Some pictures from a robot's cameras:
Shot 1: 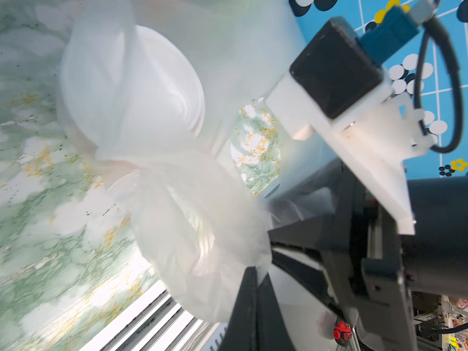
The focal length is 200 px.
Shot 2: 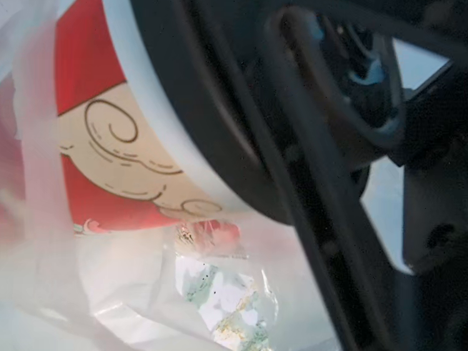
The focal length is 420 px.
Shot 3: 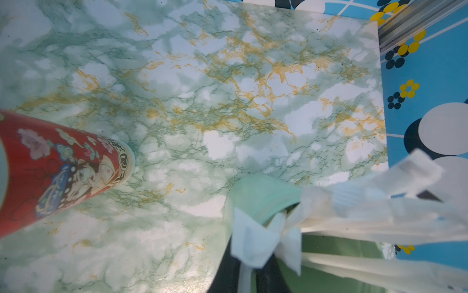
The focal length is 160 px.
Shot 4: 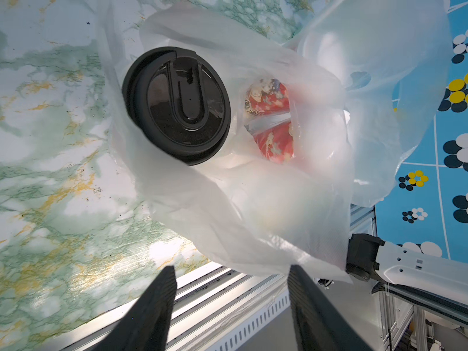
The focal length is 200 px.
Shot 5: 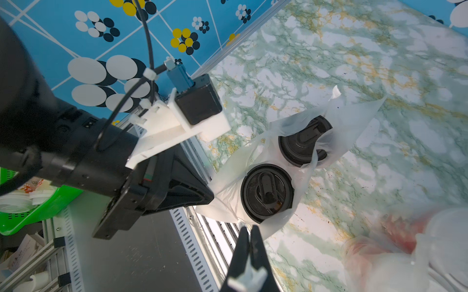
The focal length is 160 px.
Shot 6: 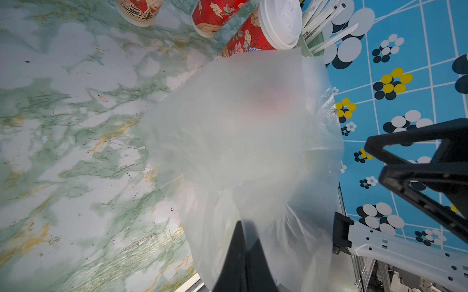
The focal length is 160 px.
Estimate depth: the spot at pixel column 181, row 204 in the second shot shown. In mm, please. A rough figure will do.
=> ~110 millimetres
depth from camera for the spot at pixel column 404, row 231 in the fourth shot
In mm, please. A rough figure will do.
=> ~680 millimetres
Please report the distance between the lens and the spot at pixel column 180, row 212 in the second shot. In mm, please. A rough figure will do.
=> ~115 millimetres
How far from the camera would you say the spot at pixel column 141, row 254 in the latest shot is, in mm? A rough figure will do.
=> ~258 millimetres
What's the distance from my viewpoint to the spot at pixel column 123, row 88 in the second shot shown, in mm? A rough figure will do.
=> ~90 millimetres
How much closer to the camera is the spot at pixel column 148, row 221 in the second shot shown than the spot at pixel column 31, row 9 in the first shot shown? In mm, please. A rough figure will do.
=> 111 millimetres
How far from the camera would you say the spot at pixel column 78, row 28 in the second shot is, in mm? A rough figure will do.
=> ~94 millimetres
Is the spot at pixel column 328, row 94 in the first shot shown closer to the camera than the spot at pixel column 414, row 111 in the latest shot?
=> yes
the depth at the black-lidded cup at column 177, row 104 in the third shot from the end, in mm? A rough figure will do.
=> ~150 millimetres
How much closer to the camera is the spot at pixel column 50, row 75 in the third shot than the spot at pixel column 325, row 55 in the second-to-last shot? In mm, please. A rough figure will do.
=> 274 millimetres
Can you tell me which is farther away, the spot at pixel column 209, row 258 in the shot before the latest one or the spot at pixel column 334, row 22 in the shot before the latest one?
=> the spot at pixel column 334, row 22 in the shot before the latest one
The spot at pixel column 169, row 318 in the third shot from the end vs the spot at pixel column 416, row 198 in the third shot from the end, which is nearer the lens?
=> the spot at pixel column 169, row 318 in the third shot from the end
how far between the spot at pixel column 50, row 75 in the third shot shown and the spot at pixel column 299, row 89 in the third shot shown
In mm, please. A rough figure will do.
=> ~350 millimetres
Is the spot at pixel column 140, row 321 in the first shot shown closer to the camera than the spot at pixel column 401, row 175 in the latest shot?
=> no
